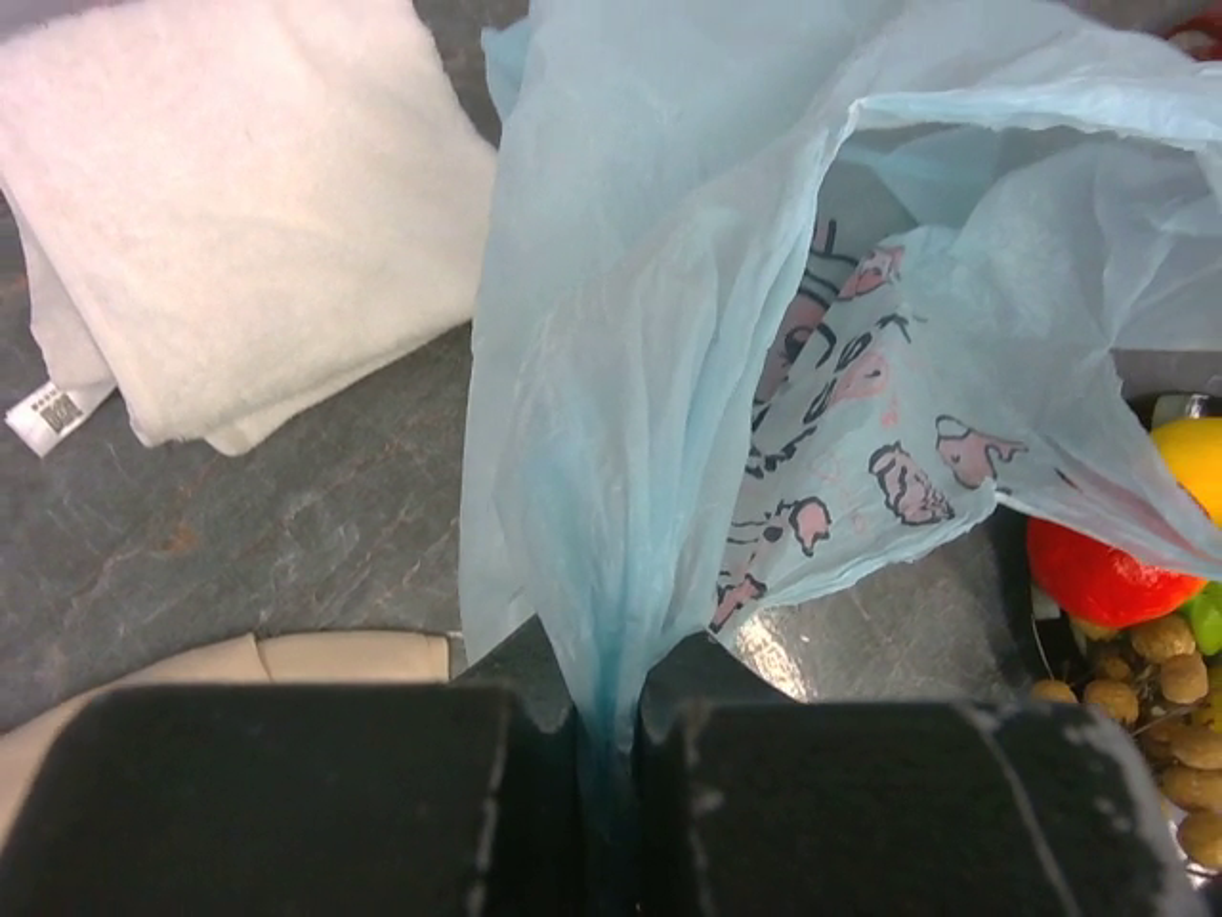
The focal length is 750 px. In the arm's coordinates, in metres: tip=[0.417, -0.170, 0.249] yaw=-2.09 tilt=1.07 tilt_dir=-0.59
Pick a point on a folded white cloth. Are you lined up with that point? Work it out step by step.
Folded white cloth: at (251, 213)
Where the gripper would land if lowered straight down: (561, 586)
Offset right in the picture ≈ -0.146 m
Offset up in the picture ≈ 0.167 m
Picture right, in the arm's axes = (cos(yaw), sin(yaw)) = (cos(-2.09), sin(-2.09)) = (-0.496, -0.868)
Picture up, in the arm's axes = (-sin(yaw), cos(yaw)) = (0.868, -0.496)
Move = offset right × picture right + offset up × picture up = -0.146 × (-0.496, -0.868) + 0.167 × (0.868, -0.496) = (0.217, 0.044) m
New position = tip + move = (0.417, -0.170) + (0.217, 0.044) = (0.634, -0.126) m
Length of the move = √(0.217² + 0.044²) = 0.221 m
Lined up (within 0.02 m)? 0.221 ≥ 0.02, so no
